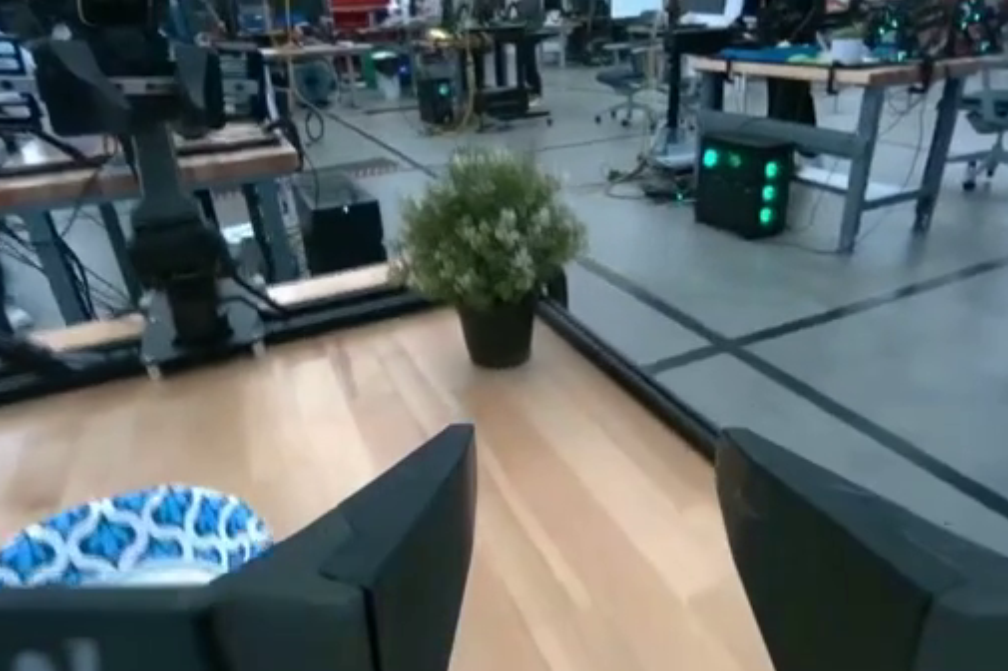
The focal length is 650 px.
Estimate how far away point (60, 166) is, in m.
1.696
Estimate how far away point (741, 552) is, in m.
0.097
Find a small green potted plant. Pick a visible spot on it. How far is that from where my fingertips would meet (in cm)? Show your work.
Where the fingertips would meet: at (590, 469), depth: about 10.9 cm
Small green potted plant: at (492, 236), depth: about 56.2 cm
Ahead = object depth - fingertip depth = 56.2 - 10.9 = 45.3 cm
Right of the fingertips: about -4.1 cm
Down from the fingertips: about -12.5 cm
Distance = sqrt(ahead^2 + right^2 + down^2) = sqrt(45.3^2 + (-4.1)^2 + (-12.5)^2) = 47.2 cm
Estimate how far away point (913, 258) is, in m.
3.338
